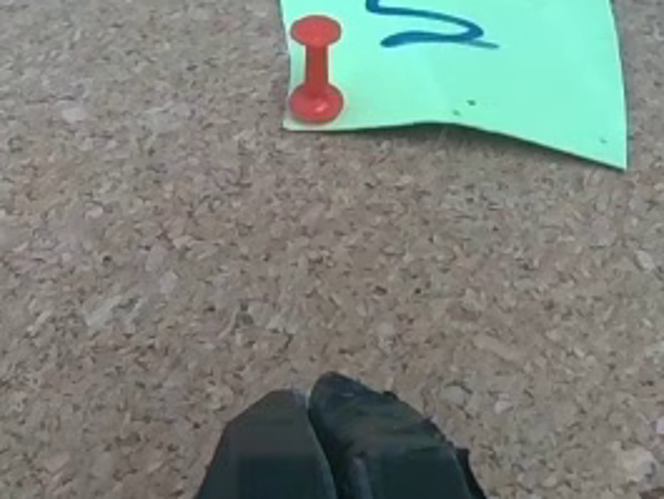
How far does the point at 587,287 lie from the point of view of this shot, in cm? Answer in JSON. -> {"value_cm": 12.4}
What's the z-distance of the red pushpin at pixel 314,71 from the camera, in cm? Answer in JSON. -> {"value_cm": 13.6}
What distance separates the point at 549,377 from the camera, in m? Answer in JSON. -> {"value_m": 0.114}
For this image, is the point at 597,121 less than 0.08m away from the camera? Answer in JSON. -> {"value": false}
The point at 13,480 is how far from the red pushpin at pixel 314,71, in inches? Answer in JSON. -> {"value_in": 2.7}
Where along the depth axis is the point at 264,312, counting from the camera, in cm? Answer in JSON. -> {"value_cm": 11.6}
